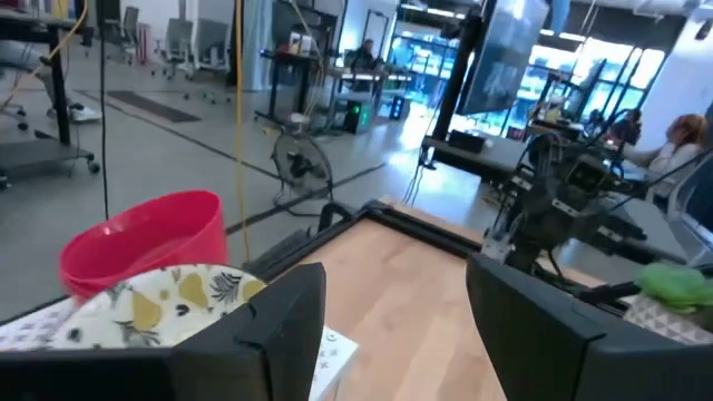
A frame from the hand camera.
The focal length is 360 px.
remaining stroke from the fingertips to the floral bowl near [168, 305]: 9.6 centimeters
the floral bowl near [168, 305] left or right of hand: Left
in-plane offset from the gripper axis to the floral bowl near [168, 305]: 13.2 centimeters left, 8.3 centimeters down
